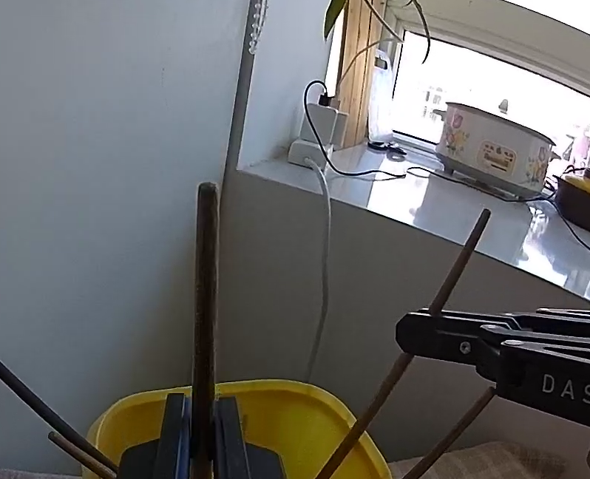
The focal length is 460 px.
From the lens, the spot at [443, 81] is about 1103 mm away.
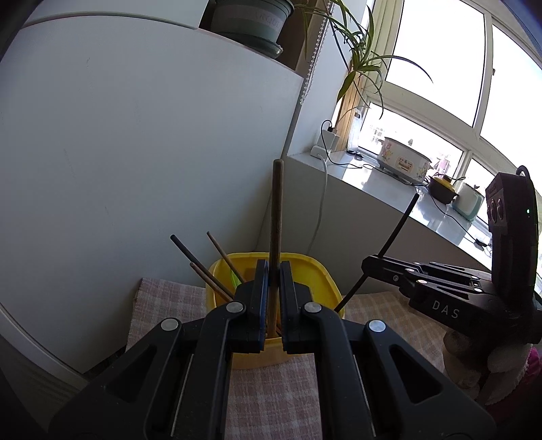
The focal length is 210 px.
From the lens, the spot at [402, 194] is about 544 mm away.
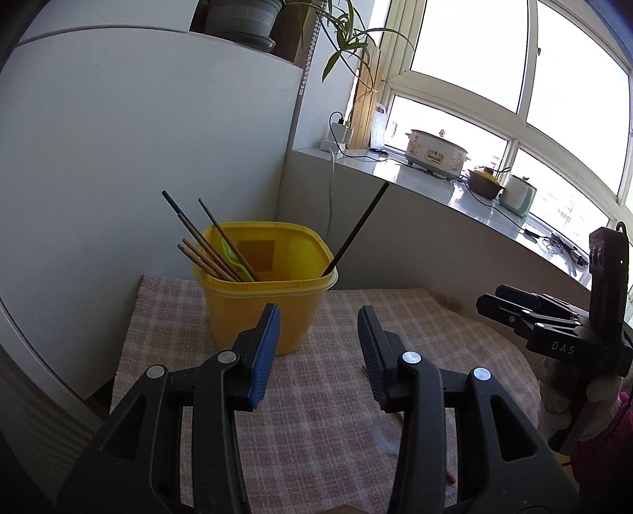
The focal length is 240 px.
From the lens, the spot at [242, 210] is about 491 mm away.
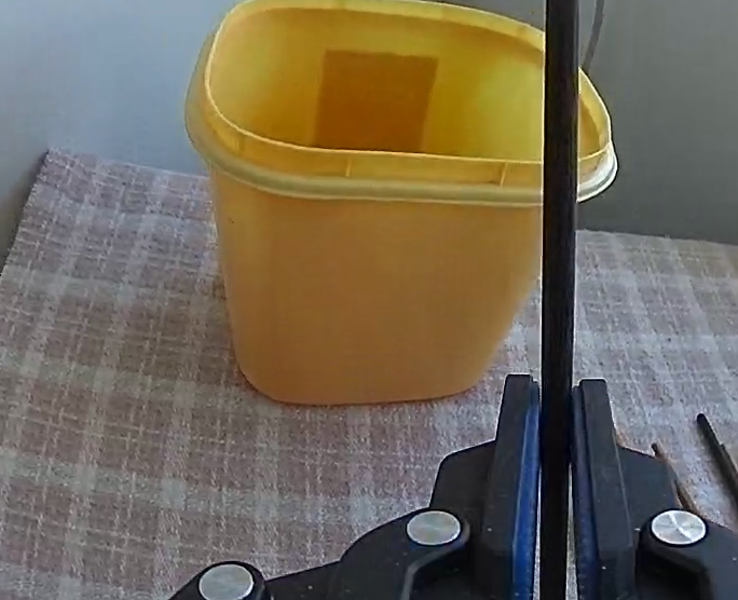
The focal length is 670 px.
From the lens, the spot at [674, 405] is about 306 mm away.
